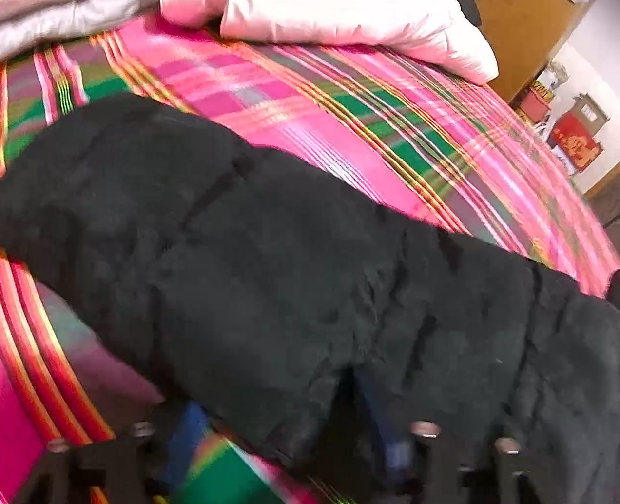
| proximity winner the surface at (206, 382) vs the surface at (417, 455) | The surface at (417, 455). |
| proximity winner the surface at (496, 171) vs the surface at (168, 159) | The surface at (168, 159). |
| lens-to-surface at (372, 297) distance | 4.5 inches. |
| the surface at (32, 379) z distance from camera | 2.7 inches. |
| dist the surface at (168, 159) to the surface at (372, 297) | 4.0 inches. |
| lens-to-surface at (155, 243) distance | 3.8 inches. |
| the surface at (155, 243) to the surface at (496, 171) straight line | 14.3 inches. |
